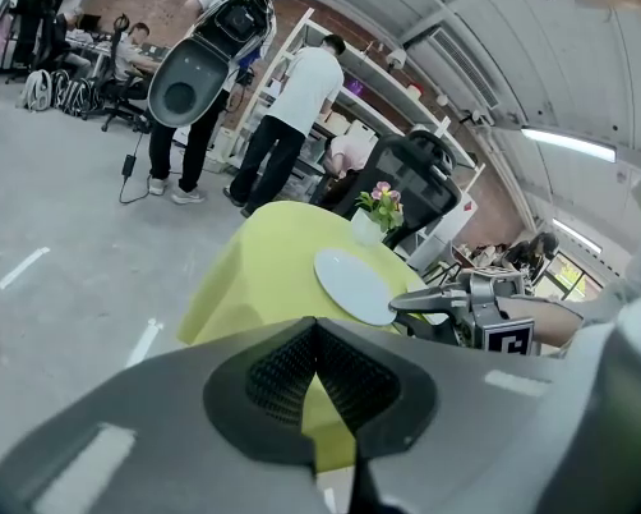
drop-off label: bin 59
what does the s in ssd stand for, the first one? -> solid
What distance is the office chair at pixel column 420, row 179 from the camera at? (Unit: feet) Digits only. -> 2.4
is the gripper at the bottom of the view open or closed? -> looks closed, at least at the tips
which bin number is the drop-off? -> 59
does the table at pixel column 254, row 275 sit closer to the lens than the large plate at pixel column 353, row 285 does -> yes
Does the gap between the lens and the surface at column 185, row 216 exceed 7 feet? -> no
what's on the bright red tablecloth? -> the cloth is yellow-green, not red; it has a plate and a flower pot on it
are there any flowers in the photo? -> yes, in a white pot
